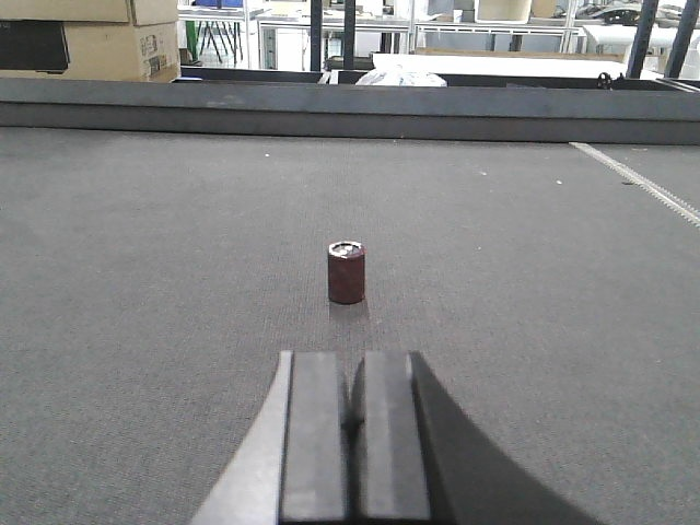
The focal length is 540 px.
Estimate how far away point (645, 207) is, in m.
0.650
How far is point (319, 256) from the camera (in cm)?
51.2
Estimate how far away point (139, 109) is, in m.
0.909
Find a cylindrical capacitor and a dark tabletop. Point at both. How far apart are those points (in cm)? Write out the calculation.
Cylindrical capacitor: at (345, 272), depth ≈ 42.1 cm
Dark tabletop: at (164, 275), depth ≈ 46.6 cm
Difference in the image plane ≈ 15.5 cm
Depth difference = 46.6 - 42.1 = 4.5 cm
Distance = √(difference in the image plane² + depth difference²) = √(15.5² + 4.5²) = 16.1 cm
